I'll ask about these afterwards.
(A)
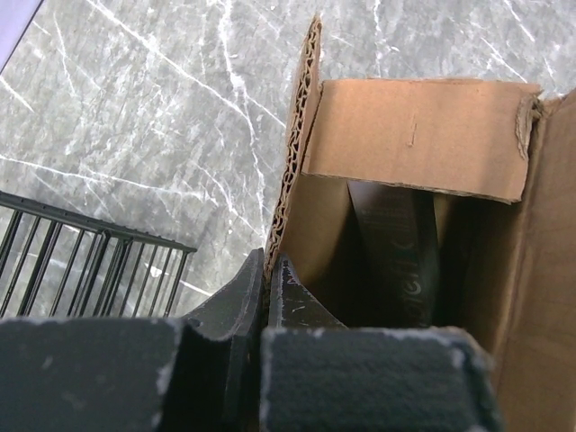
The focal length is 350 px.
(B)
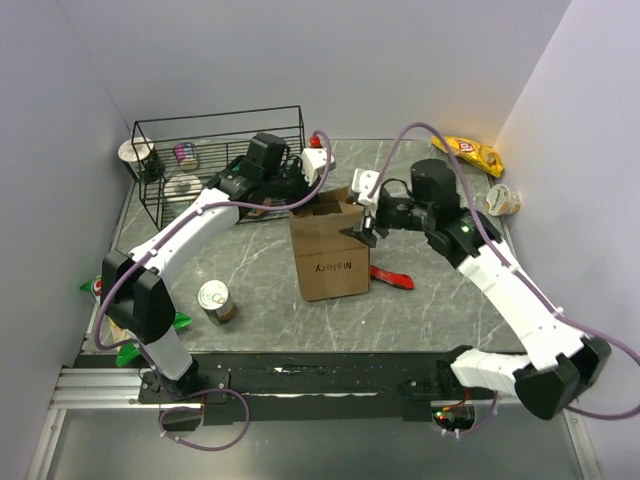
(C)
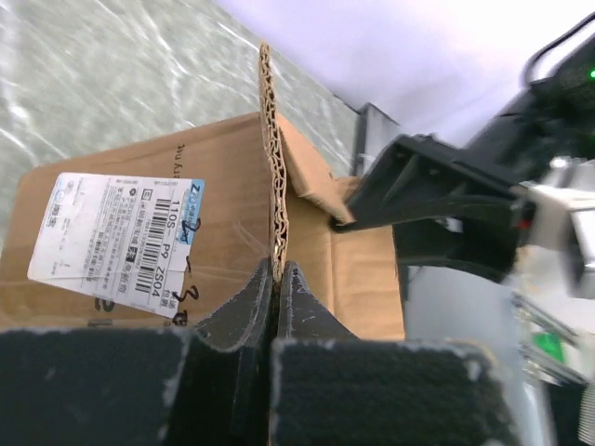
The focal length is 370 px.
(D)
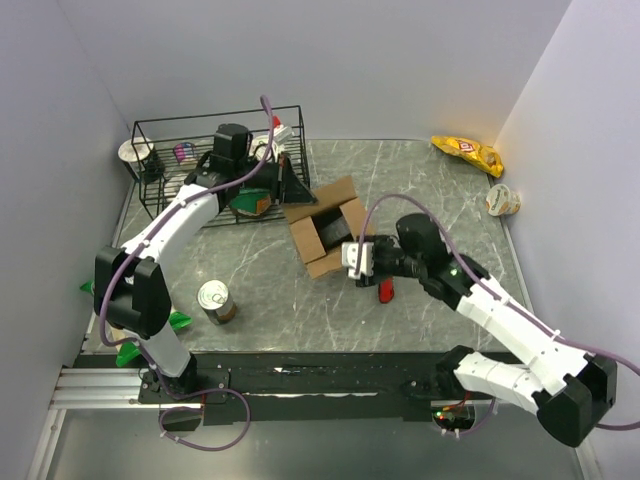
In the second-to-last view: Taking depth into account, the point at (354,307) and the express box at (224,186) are 0.125 meters apart.
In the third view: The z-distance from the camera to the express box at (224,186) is 0.193 meters.
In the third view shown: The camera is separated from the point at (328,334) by 0.077 meters.
